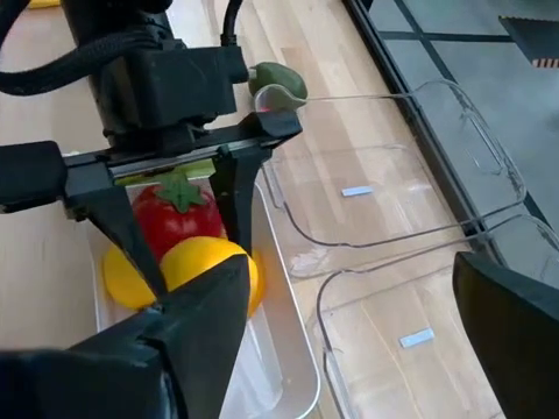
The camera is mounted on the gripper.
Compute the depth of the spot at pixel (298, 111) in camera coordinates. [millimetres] 494 millimeters
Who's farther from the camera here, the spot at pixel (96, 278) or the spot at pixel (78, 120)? The spot at pixel (78, 120)
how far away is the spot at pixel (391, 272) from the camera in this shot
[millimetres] 402 millimeters
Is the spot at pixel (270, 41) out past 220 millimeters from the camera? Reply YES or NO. YES
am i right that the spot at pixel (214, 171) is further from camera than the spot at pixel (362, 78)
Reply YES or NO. NO
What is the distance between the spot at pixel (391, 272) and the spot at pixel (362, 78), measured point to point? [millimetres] 306 millimeters
